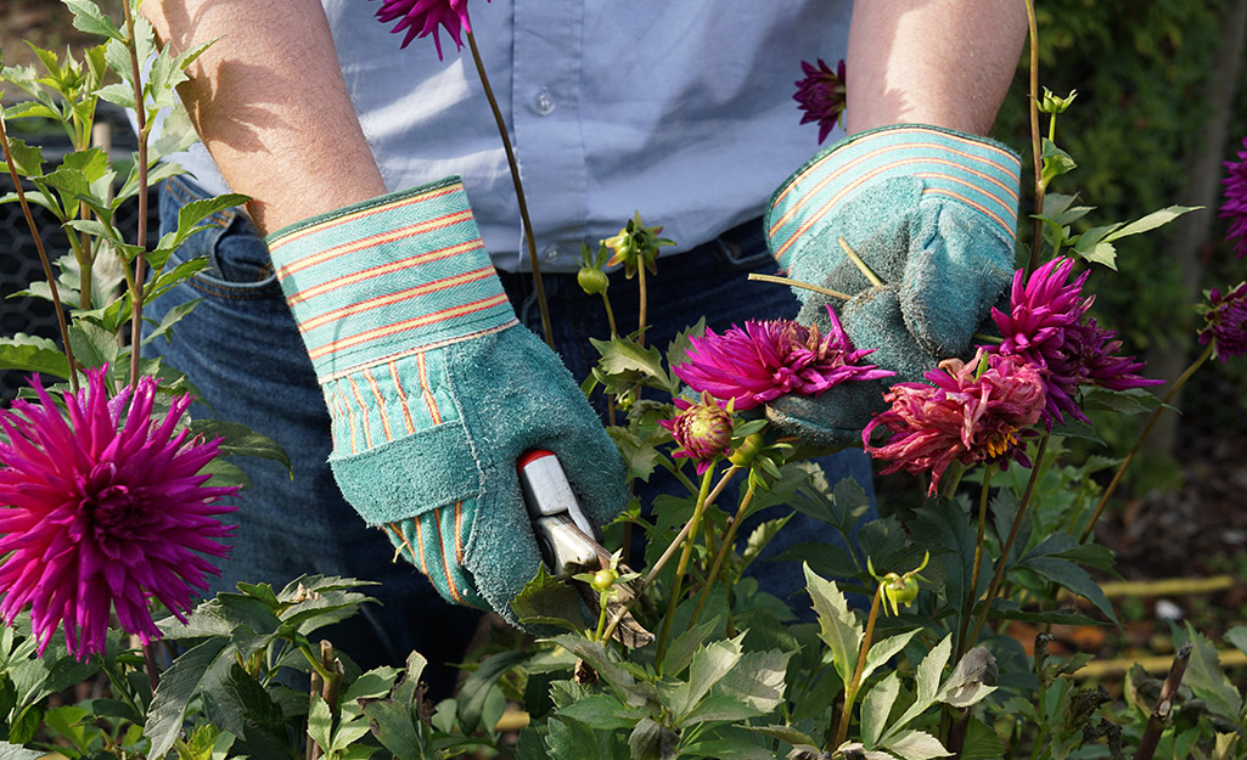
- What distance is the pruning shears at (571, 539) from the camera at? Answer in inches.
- 29.3 inches
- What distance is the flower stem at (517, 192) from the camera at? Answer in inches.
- 31.7 inches
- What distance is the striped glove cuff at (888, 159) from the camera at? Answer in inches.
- 32.3 inches
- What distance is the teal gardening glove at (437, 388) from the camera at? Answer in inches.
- 30.9 inches
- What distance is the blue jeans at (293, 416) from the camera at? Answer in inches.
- 41.5 inches
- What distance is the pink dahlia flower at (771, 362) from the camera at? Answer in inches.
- 26.9 inches
